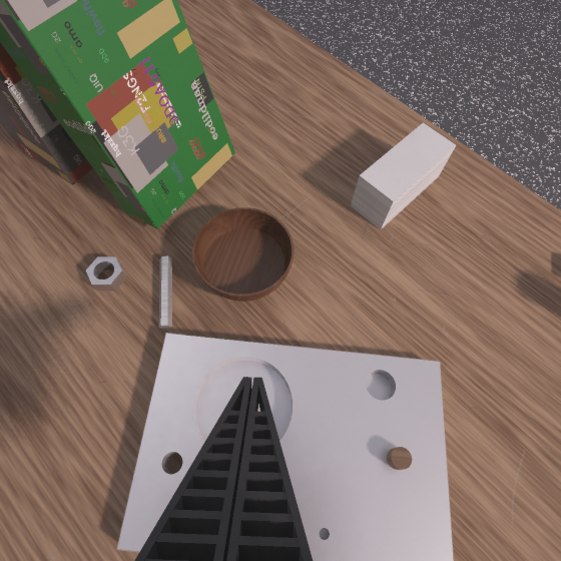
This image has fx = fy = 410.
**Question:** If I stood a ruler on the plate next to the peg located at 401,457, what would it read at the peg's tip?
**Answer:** 0.007 metres

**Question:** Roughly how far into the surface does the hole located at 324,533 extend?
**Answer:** 0.005 metres

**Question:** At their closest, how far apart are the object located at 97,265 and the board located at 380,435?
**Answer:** 0.040 metres

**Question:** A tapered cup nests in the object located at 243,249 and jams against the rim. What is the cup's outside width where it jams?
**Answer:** 0.049 metres

